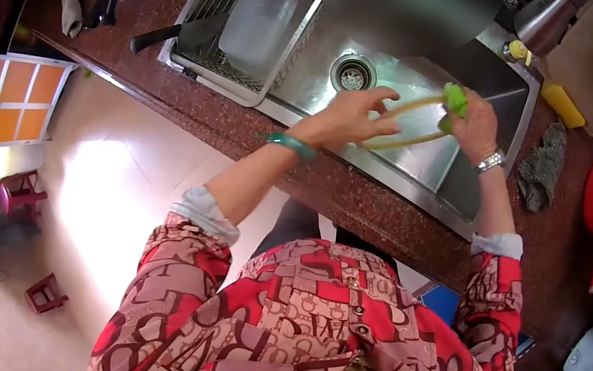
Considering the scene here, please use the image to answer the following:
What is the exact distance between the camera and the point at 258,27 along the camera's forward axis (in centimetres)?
43.4

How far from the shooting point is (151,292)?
182 mm

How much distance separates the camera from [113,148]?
4.585ft

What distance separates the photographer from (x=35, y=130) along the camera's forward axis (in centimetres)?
125.0

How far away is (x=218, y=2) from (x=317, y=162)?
0.407 meters

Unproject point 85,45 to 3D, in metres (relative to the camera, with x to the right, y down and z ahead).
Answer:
(-0.562, -0.379, 0.477)

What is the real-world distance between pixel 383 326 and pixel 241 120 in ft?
1.258

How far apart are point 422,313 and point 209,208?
10.46 inches

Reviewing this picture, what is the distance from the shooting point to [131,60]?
46.2 centimetres

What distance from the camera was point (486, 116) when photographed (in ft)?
0.950

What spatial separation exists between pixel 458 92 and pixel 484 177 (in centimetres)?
12.2

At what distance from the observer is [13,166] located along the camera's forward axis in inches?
49.74

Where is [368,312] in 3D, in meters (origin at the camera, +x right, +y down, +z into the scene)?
(0.074, 0.125, 0.236)

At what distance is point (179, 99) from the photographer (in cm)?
46.1

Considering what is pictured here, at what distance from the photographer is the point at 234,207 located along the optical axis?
1.059 feet

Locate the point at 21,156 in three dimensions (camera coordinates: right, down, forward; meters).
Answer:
(-2.263, -0.190, 1.304)
